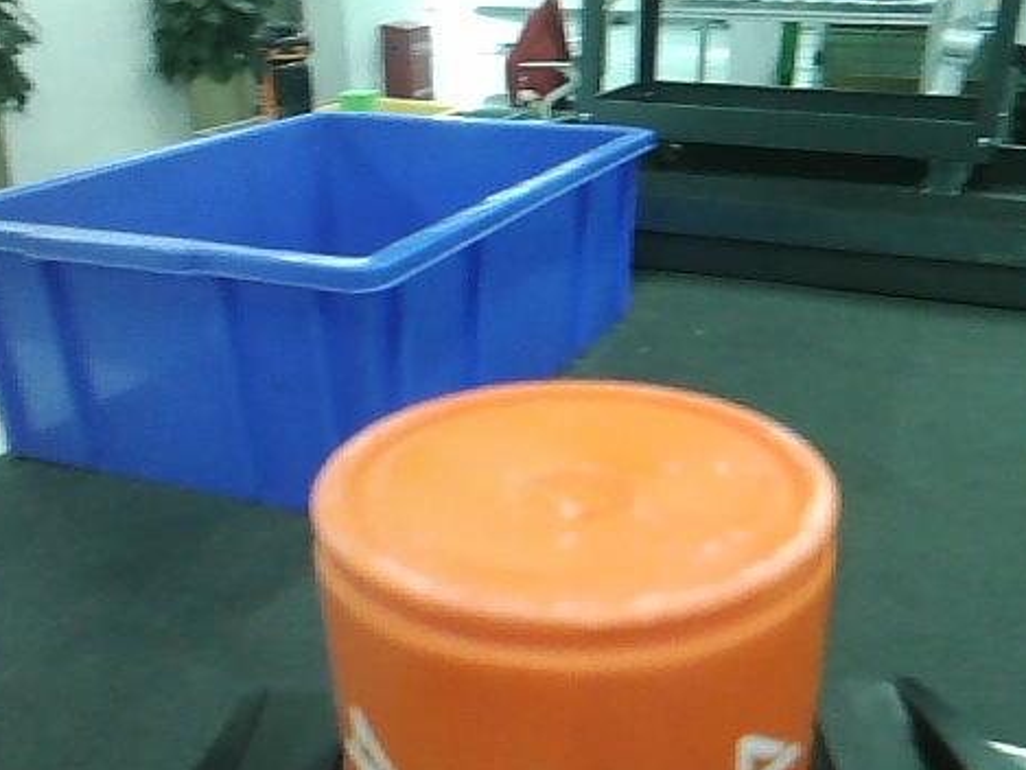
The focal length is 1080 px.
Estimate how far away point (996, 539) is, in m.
0.654
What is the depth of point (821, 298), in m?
1.067
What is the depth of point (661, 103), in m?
1.864
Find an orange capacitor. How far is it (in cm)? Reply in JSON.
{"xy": [576, 631], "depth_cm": 7.6}
